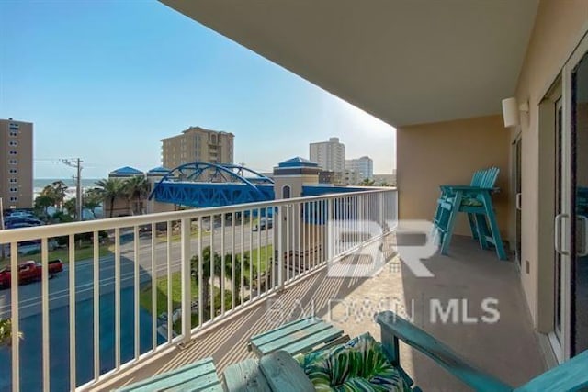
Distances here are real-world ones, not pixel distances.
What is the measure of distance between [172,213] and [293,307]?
1.39m

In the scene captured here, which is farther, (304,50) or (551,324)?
(304,50)

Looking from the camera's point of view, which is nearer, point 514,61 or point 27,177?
point 514,61

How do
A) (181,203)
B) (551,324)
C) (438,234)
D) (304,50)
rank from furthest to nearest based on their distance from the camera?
(181,203) > (438,234) > (304,50) > (551,324)

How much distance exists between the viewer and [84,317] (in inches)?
313

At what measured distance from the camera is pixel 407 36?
2676mm

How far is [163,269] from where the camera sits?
4.71 m

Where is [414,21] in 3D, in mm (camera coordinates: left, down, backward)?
(-1014, -1465, -2441)

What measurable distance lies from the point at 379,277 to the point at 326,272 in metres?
0.62

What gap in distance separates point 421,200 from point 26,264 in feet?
20.8

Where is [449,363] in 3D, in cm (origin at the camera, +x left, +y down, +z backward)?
(-54, 58, -101)

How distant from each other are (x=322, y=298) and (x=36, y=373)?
525 centimetres

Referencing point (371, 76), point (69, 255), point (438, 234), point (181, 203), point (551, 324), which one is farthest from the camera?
point (181, 203)

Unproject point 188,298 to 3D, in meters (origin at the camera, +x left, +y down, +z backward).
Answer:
(0.76, 0.74, -2.09)

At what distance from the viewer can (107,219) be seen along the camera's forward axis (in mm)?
1631

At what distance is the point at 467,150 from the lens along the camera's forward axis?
227 inches

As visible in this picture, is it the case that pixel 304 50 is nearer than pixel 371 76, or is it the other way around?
pixel 304 50

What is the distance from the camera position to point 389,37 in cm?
270

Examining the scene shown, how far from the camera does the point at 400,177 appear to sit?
6609mm

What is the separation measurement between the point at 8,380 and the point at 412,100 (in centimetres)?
754

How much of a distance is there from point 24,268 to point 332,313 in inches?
95.8

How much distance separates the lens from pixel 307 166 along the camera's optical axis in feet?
47.0

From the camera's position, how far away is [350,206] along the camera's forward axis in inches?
178
